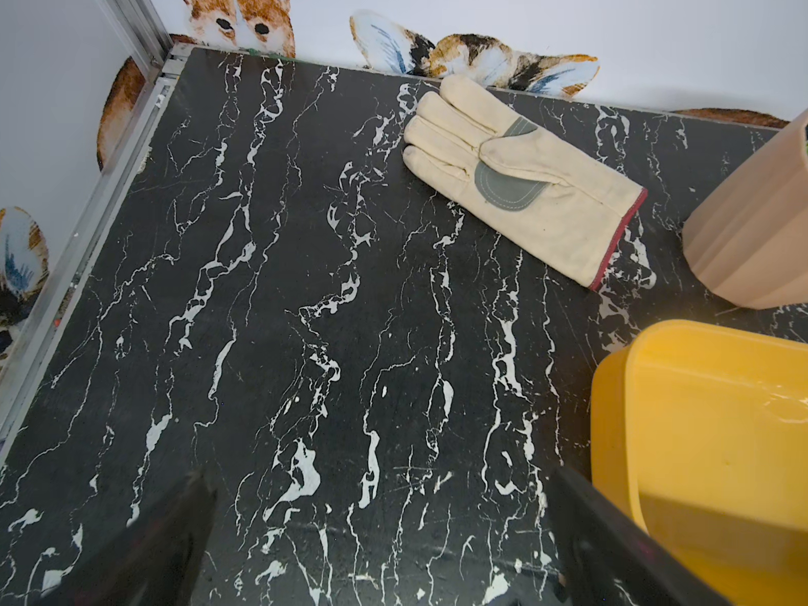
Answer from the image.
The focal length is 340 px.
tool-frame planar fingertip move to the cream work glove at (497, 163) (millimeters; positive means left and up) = [-117, +40]
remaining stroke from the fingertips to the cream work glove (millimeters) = 305
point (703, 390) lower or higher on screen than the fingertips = higher
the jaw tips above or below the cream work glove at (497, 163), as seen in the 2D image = below
